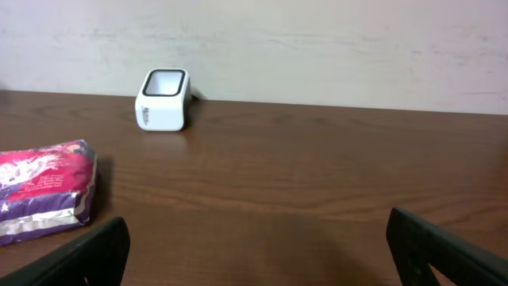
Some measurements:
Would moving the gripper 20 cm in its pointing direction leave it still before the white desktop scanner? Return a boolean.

True

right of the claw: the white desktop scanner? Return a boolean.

False

